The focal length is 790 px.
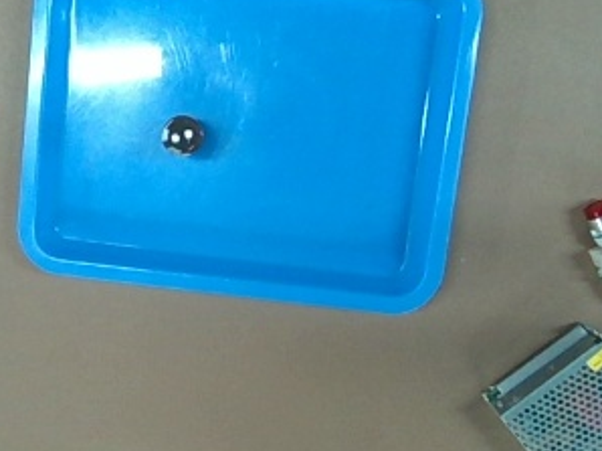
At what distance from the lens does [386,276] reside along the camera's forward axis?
0.641 meters

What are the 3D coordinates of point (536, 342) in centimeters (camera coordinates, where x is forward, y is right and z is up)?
(66.5, 18.8, -9.6)

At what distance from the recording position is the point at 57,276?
627 millimetres

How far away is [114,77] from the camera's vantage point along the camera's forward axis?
24.05 inches

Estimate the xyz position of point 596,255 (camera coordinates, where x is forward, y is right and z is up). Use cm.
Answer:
(64.0, 22.5, -2.4)

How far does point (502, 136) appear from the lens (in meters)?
0.642

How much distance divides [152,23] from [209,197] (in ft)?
0.472

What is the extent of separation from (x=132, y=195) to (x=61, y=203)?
58 mm

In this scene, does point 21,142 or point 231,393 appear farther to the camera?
point 231,393

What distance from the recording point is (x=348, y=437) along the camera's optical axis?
66.4 cm

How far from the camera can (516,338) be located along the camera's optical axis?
2.177 ft

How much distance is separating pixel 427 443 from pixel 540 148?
10.11 inches

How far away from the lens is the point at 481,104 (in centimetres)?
63.7

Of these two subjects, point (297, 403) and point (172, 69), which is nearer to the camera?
point (172, 69)

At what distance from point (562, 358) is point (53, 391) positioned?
16.23 inches

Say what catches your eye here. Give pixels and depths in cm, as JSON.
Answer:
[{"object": "capacitor", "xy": [186, 132], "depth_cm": 57.2}]

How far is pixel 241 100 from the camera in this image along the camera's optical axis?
621 millimetres
